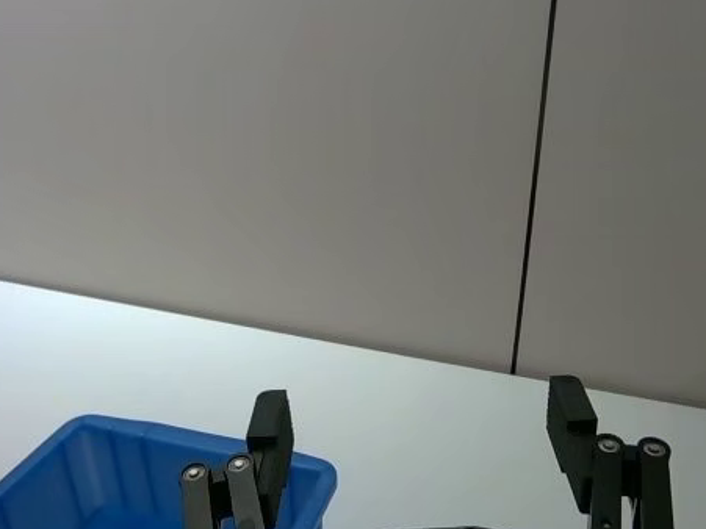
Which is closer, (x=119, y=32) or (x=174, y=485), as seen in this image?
(x=174, y=485)

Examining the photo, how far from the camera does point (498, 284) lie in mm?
541

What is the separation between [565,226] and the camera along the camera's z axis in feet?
1.630

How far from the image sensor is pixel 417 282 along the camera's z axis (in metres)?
0.569

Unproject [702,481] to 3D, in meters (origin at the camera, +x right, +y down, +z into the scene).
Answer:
(0.255, 0.159, 0.433)

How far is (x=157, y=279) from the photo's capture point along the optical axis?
681mm

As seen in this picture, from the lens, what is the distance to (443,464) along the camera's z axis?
46.0 cm

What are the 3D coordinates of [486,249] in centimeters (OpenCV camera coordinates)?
(11.7, -1.3, 53.2)

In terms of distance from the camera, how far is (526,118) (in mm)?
475

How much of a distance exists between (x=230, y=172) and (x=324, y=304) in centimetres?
15.6

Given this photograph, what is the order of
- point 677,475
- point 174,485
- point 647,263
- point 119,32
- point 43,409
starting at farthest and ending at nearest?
point 119,32, point 43,409, point 647,263, point 677,475, point 174,485

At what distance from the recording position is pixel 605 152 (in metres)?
0.462

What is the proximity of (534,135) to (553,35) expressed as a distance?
77 mm

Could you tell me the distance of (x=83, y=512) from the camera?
0.411 m

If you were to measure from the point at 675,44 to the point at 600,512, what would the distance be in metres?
0.398

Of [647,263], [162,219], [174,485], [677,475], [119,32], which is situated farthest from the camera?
[162,219]

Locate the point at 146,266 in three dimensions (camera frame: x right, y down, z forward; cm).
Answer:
(-22.0, 0.2, 67.9)

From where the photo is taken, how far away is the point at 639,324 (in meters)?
0.507

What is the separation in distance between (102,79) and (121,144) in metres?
0.064

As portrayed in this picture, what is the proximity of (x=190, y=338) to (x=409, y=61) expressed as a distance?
341 mm

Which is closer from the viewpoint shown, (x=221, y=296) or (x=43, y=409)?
(x=43, y=409)

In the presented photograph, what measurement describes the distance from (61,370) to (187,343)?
0.110 metres

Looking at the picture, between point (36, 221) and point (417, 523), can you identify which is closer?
point (417, 523)
